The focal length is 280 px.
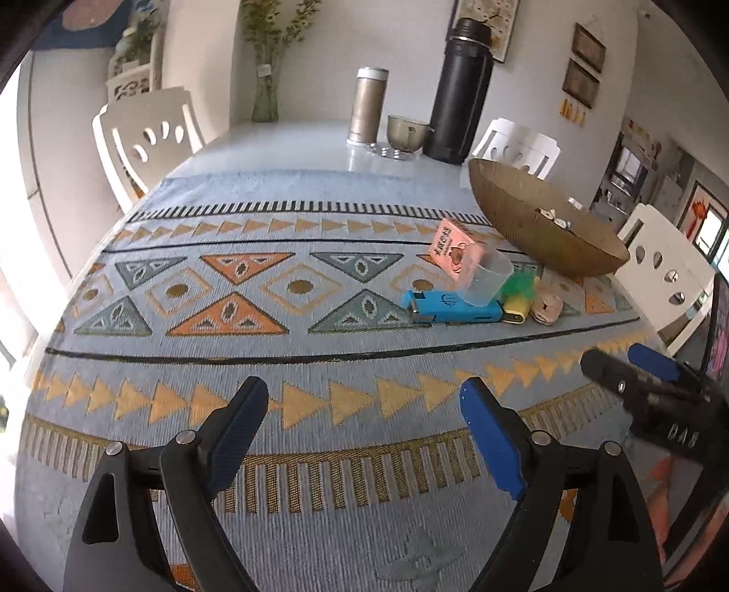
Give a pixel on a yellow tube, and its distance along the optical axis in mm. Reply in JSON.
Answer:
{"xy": [517, 314], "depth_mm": 199}

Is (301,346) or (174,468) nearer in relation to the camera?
(174,468)

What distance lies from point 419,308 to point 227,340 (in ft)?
0.42

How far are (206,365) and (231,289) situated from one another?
67 millimetres

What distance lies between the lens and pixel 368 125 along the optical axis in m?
0.54

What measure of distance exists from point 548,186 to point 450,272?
333mm

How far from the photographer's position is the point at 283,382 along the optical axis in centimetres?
14.8

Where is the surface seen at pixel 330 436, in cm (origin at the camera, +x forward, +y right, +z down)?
(13.0, -1.5, 6.7)

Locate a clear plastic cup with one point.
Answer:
(485, 278)

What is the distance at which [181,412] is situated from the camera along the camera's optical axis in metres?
0.12

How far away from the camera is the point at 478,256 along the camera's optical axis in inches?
7.98

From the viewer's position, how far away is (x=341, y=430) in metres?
0.13

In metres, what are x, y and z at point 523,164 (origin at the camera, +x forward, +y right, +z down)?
(0.688, 0.509, -0.438)

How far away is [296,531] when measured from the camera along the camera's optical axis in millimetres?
92

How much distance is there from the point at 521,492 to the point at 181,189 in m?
0.44

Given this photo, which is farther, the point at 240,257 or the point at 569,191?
the point at 569,191

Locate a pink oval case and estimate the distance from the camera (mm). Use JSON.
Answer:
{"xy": [547, 308], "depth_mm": 219}

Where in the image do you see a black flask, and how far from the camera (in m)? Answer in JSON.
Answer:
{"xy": [463, 91], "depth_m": 0.450}

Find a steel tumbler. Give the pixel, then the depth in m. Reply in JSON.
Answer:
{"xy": [367, 107], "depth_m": 0.505}

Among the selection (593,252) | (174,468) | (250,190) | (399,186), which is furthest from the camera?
(399,186)

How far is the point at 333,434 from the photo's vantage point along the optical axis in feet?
0.43

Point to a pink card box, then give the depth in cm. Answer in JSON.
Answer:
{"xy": [456, 248], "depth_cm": 22.8}

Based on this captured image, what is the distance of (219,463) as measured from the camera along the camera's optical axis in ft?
0.21
